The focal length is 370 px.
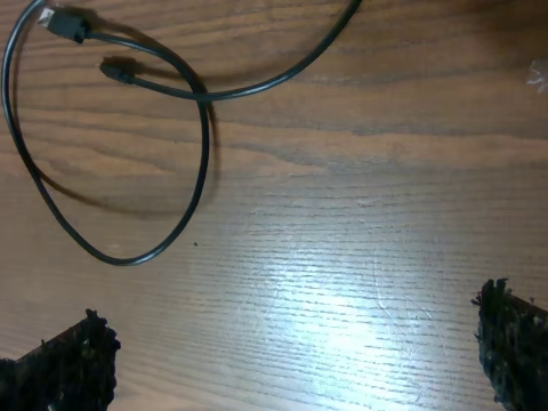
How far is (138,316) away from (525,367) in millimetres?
270

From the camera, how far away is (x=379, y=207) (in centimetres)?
20.6

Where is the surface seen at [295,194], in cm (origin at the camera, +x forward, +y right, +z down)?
(22.1, 1.3, -0.6)

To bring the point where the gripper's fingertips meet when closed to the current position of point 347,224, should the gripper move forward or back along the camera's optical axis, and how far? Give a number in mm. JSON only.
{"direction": "forward", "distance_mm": 120}

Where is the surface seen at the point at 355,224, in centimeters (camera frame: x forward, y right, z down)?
(21.3, 4.7, 1.1)

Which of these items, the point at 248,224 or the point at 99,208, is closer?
the point at 248,224

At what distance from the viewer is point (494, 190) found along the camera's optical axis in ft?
0.608

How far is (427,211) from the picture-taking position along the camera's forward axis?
199 millimetres

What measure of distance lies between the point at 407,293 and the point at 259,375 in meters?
0.121

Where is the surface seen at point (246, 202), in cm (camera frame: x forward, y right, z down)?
(23.3, -1.7, -0.2)

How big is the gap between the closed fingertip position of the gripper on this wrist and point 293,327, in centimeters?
15.5

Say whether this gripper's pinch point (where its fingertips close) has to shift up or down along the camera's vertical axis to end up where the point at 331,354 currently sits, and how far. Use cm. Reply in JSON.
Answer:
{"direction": "down", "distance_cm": 6.2}

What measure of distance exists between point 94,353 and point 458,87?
0.187 meters

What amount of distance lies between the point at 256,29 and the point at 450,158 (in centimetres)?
12.6

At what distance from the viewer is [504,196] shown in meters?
0.185

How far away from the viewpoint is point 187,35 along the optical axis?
0.219 meters

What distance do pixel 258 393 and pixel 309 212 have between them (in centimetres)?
14.2

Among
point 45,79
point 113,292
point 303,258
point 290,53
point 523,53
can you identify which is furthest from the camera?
point 113,292

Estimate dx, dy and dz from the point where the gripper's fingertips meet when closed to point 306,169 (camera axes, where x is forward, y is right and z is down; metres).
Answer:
(0.120, 0.017, -0.055)

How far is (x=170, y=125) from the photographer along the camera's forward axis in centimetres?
23.7

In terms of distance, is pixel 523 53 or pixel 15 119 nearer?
pixel 523 53

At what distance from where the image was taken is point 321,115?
205 millimetres

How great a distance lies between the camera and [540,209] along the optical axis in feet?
0.593

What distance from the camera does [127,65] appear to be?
0.237 meters

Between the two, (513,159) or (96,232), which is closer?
(513,159)

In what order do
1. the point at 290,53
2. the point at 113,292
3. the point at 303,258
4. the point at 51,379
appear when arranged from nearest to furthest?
the point at 51,379 < the point at 290,53 < the point at 303,258 < the point at 113,292

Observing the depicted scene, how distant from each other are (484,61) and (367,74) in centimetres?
5.5
